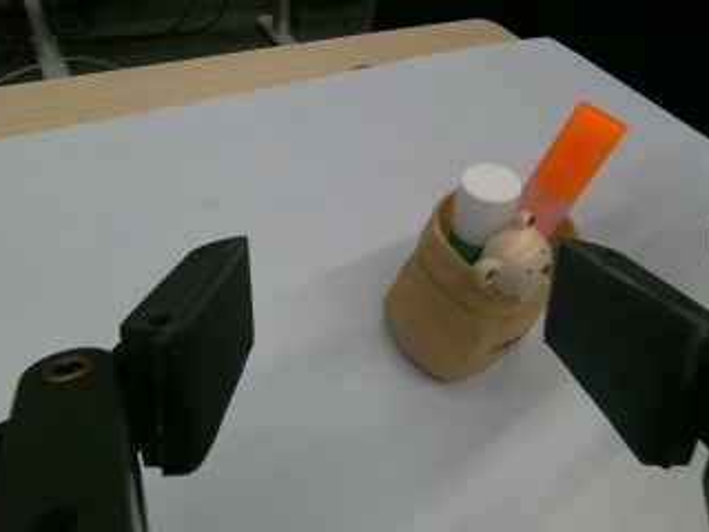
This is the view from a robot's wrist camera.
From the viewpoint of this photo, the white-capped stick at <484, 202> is 19.2 centimeters away.
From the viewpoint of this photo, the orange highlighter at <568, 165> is 21.6 centimeters away.
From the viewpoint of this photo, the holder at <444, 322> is 22.7 centimeters away.
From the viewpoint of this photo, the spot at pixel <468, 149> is 39.4 centimeters away.
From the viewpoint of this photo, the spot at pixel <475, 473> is 22.6 centimeters away.
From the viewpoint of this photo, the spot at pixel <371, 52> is 52.3 centimeters away.
